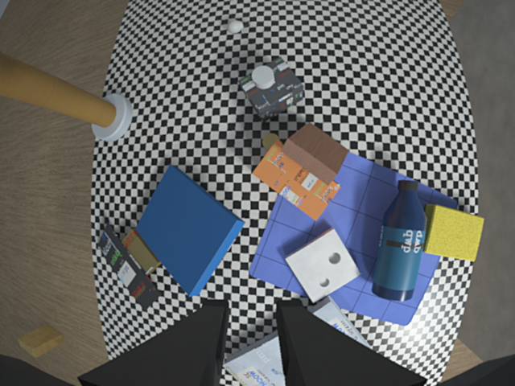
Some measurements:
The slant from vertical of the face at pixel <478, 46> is 0°.
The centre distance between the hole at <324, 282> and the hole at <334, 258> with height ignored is 37 millimetres.
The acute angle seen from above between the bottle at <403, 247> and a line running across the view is 84°.
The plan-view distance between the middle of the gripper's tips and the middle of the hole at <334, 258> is 84 millimetres.
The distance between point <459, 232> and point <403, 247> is 114 millimetres.
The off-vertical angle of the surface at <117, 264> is 73°.
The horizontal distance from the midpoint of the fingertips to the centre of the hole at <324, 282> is 98 millimetres.
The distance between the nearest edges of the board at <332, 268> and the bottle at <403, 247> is 19 millimetres.
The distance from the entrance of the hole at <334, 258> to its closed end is 9 millimetres.
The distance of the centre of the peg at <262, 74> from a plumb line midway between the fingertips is 199 millimetres.
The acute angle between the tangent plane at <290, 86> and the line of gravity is 89°.
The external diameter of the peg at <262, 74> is 28 millimetres.
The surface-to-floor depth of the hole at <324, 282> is 5 millimetres.
